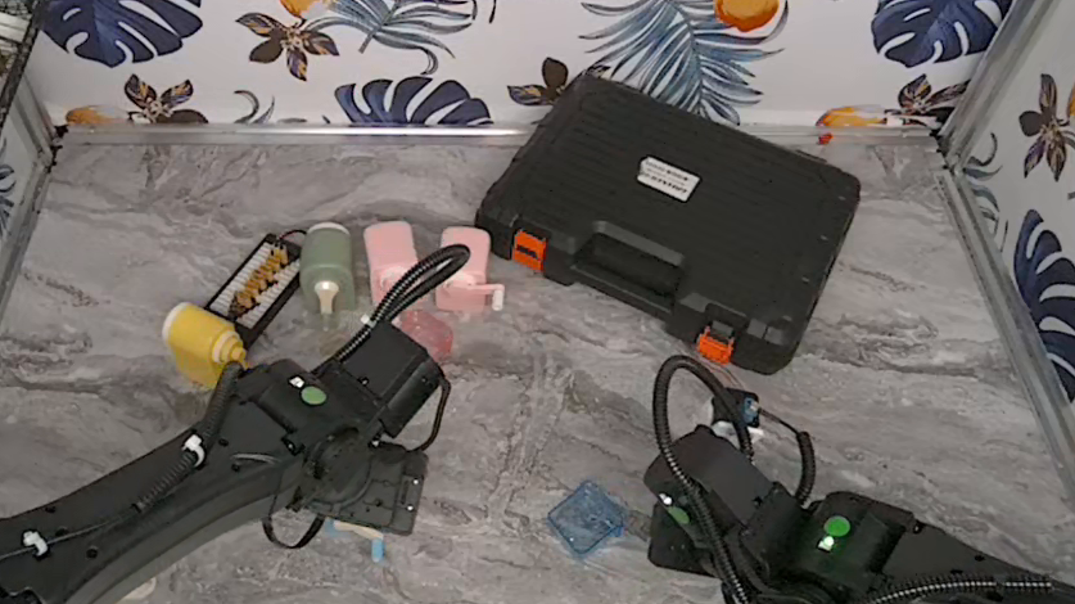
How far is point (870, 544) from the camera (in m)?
0.583
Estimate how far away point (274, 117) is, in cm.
128.4
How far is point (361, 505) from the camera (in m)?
0.755
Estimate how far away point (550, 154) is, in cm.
112.7
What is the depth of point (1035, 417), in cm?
100.8
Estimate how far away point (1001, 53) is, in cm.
112.9
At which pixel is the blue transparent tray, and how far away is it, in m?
(585, 515), 0.921 m
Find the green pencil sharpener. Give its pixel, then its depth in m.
(330, 284), 1.019 m
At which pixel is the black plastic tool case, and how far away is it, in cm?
(760, 237), 104.9 cm
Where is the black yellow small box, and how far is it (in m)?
(261, 285), 1.073 m
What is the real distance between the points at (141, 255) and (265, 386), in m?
0.577
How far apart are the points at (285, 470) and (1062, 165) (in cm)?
95.2
